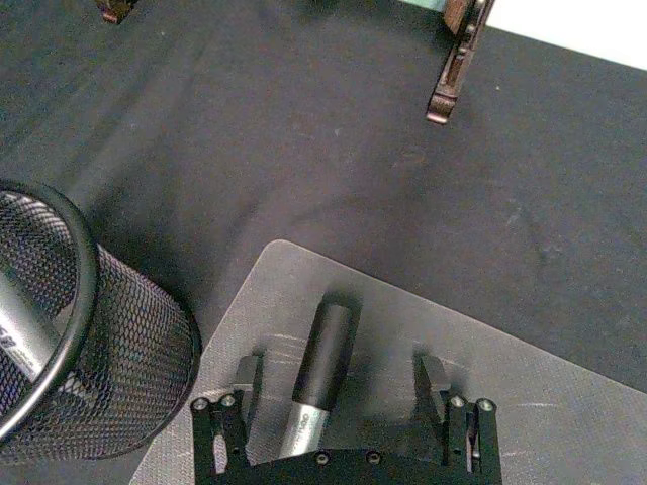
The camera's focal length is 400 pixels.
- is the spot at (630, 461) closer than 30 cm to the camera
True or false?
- True
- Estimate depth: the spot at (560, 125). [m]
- Around 0.247 m.
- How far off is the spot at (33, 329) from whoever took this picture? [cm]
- Close to 14.1 cm.
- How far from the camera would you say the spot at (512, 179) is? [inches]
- Roughly 9.1 in.
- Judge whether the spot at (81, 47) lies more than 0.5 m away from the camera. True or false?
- False
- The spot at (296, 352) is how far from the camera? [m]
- The camera is 0.193 m from the spot at (296, 352).
